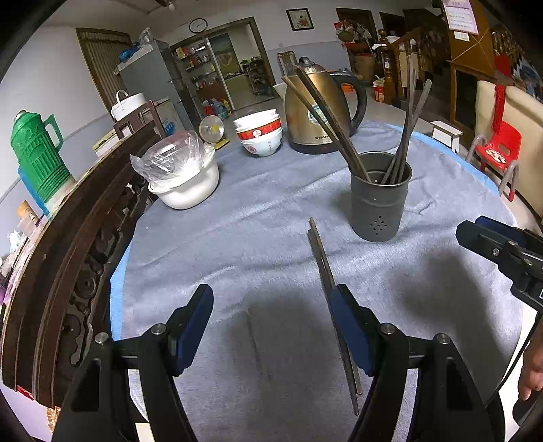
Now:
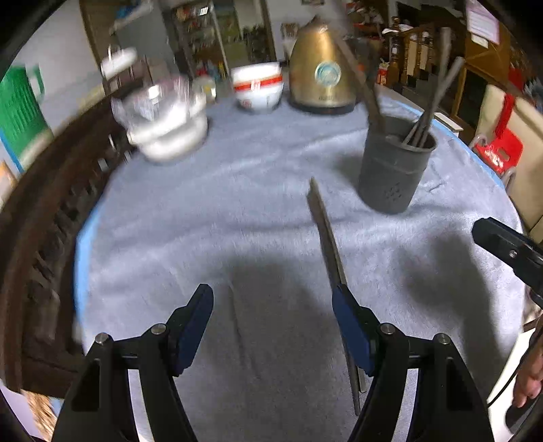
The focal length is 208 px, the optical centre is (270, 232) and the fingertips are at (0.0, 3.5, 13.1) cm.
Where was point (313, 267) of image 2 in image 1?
[314, 294]
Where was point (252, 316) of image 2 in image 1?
[266, 337]
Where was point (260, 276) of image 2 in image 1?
[271, 303]
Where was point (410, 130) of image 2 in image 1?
[390, 164]
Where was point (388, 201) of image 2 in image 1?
[376, 231]
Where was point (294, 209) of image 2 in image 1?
[297, 247]
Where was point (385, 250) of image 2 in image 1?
[376, 274]
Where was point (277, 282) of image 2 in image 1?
[285, 308]
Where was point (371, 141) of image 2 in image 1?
[354, 182]
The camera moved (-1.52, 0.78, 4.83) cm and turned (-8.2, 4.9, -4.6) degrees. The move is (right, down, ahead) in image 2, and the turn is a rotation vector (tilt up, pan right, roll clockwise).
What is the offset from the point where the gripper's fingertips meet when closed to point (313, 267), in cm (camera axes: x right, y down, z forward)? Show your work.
Same point in image 1: (314, 294)
Lens distortion: small
With the camera's turn undone = (314, 294) rotated by (8.2, -4.9, 4.6) degrees = (291, 265)
Parallax in x = 291 - 313 = -22 px
Pixels from centre = 291 - 270 = 21 px
Depth = (focal length * move right - pixels from centre * move ahead) / parallax = (208 * (-1.52) - 21 * 4.83) / (-22) = (-316.16 - 101.43) / (-22) = -417.59 / (-22) = 19.0 cm
Right of the camera = (x - centre x) * depth / focal length = (313 - 270) * 19.0 / 208 = 3.9 cm
Down from the camera = (y - centre y) * depth / focal length = (267 - 232) * 19.0 / 208 = 3.2 cm
From the fingertips = (right, down, depth) - fingertips = (3.9, 3.2, 19.0) - (0.0, 3.5, 13.1) = (3.9, -0.3, 5.9) cm
Between the fingers? no
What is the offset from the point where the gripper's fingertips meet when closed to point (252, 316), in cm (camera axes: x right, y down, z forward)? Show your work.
Same point in image 1: (266, 337)
Lens distortion: too large to triangulate
Depth by eye ≈ 18.0 cm
Right of the camera ≈ -1.7 cm
Down from the camera ≈ 7.7 cm
From the fingertips = (right, down, depth) - fingertips = (-1.7, 7.7, 18.0) - (0.0, 3.5, 13.1) = (-1.7, 4.2, 4.9) cm
Between the fingers? no
